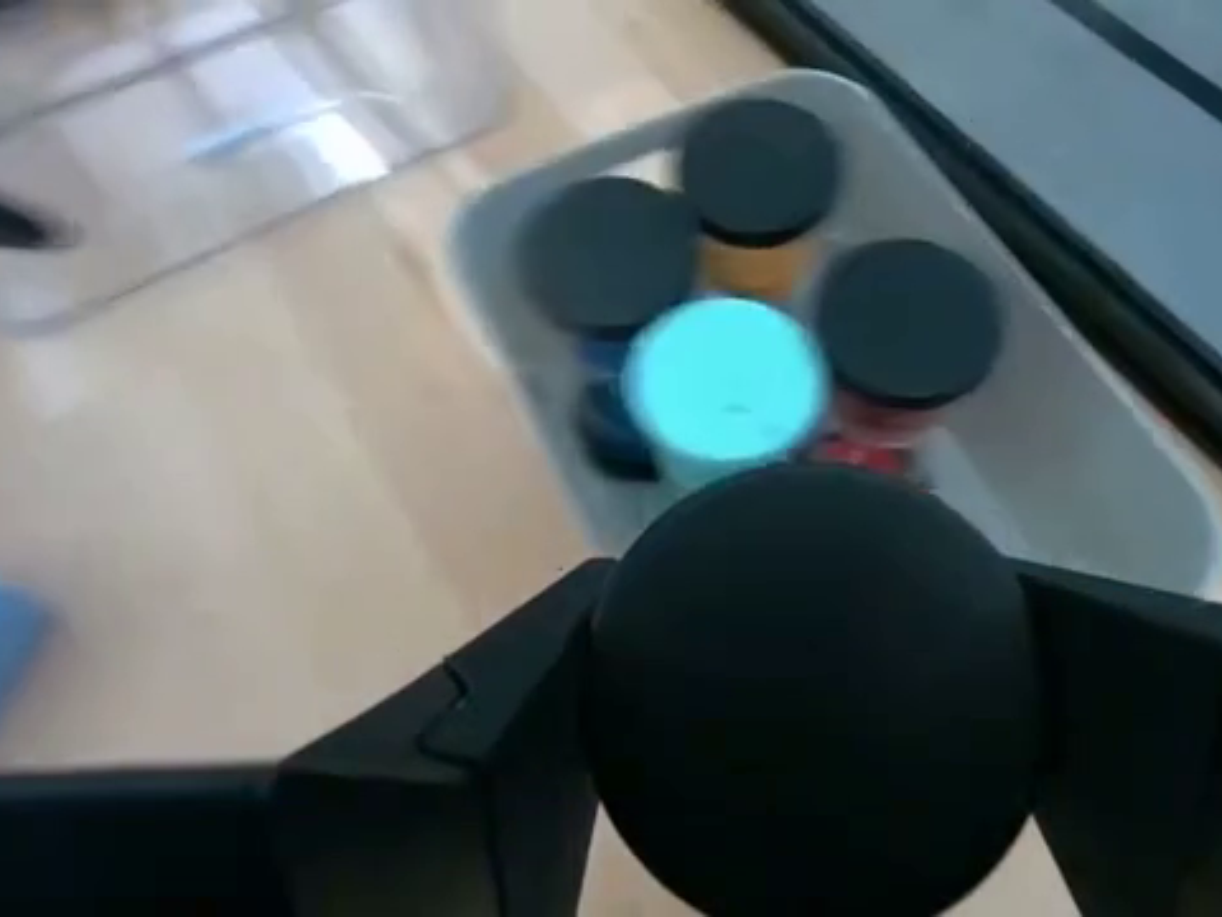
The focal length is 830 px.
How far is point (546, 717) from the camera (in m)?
0.073
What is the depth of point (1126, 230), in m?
1.417
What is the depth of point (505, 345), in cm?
25.3
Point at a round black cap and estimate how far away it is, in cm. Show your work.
Position in the image: (813, 722)
Opposite edges: (586, 687), (1037, 693)
Apparent size = sqrt((1037 - 586)**2 + (693 - 687)**2) = 451 px
Actual size ~ 4.4 cm
Depth = focal length * actual size / apparent size = 830 * 4.4 / 451 = 8.1 cm
